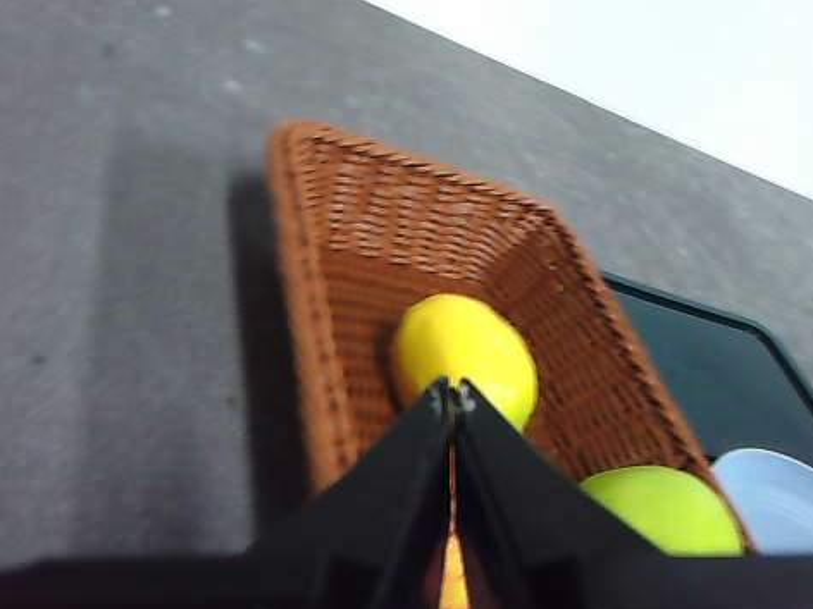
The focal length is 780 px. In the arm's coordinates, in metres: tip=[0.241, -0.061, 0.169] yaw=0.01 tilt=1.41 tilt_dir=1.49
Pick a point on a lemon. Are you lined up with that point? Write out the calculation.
Lemon: pixel (467, 358)
Going straight down, the gripper lands: below the image
Gap right in the image ≈ 0.062 m
Gap up in the image ≈ 0.151 m
Image right, in the arm's axes = (cos(yaw), sin(yaw)) = (cos(0.01), sin(0.01)) = (1.000, 0.010)
Image up, in the arm's axes = (-sin(yaw), cos(yaw)) = (-0.010, 1.000)
Move = gap right × image right + gap up × image up = 0.062 × (1.000, 0.010) + 0.151 × (-0.010, 1.000) = (0.060, 0.152) m
New position = tip + move = (0.241, -0.061) + (0.060, 0.152) = (0.301, 0.091) m
Distance to move = √(0.060² + 0.152²) = 0.163 m
Lined up (within 0.02 m)? 0.163 ≥ 0.02, so no
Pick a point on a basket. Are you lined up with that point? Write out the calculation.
Basket: pixel (388, 246)
Going straight down, the gripper lands: below the image
Gap right in the image ≈ 0.035 m
Gap up in the image ≈ 0.273 m
Image right, in the arm's axes = (cos(yaw), sin(yaw)) = (cos(0.01), sin(0.01)) = (1.000, 0.010)
Image up, in the arm's axes = (-sin(yaw), cos(yaw)) = (-0.010, 1.000)
Move = gap right × image right + gap up × image up = 0.035 × (1.000, 0.010) + 0.273 × (-0.010, 1.000) = (0.032, 0.273) m
New position = tip + move = (0.241, -0.061) + (0.032, 0.273) = (0.273, 0.212) m
Distance to move = √(0.032² + 0.273²) = 0.275 m
Lined up (within 0.02 m)? 0.275 ≥ 0.02, so no
